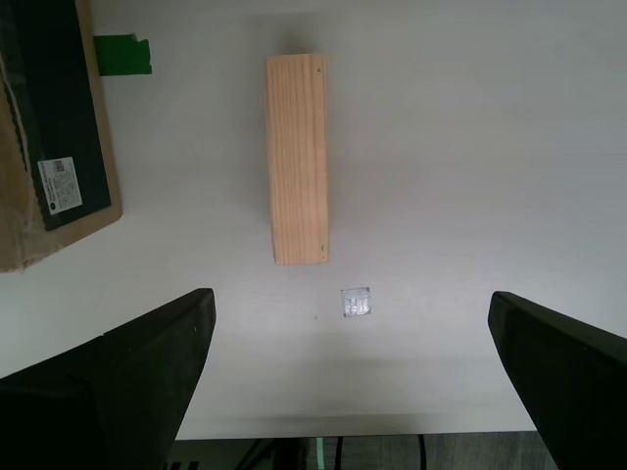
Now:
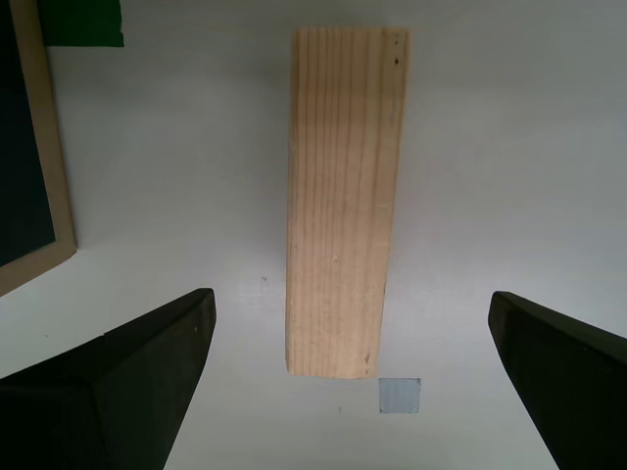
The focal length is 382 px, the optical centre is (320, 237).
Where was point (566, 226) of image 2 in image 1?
[449, 169]
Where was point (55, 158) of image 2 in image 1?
[108, 149]
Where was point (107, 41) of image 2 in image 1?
[141, 70]
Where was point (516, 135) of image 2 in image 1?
[408, 112]
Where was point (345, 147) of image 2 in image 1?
[296, 120]
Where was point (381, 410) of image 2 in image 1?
[345, 315]
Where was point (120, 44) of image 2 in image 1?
[150, 72]
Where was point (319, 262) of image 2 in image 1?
[288, 190]
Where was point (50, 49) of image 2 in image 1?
[103, 78]
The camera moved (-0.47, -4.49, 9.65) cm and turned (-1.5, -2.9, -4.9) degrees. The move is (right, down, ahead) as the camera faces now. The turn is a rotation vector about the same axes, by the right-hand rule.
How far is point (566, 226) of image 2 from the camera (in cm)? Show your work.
Match in image 1: (449, 169)
Lens distortion: small
Corrected for the turn = (449, 169) rotated by (1.5, 2.9, 4.9) degrees = (478, 170)
Disparity in x = 478 − 566 = -88 px
Pixels from centre = 478 − 320 = 158 px
Depth = (focal length × move right − pixels from centre × move ahead) ÷ disparity = (382 × (-0.47) − 158 × 9.65) ÷ (-88) = (-179.54 − 1524.7) ÷ (-88) = -1704.24 ÷ (-88) = 19.4 cm
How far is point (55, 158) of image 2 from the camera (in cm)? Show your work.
Match in image 1: (108, 149)
Lens distortion: small
Corrected for the turn = (108, 149) rotated by (1.5, 2.9, 4.9) degrees = (140, 124)
Disparity in x = 140 − 55 = 85 px
Pixels from centre = 140 − 320 = -180 px
Depth = (focal length × move right − pixels from centre × move ahead) ÷ disparity = (382 × (-0.47) − (-180) × 9.65) ÷ 85 = (-179.54 − (-1737)) ÷ 85 = 1557.46 ÷ 85 = 18.3 cm
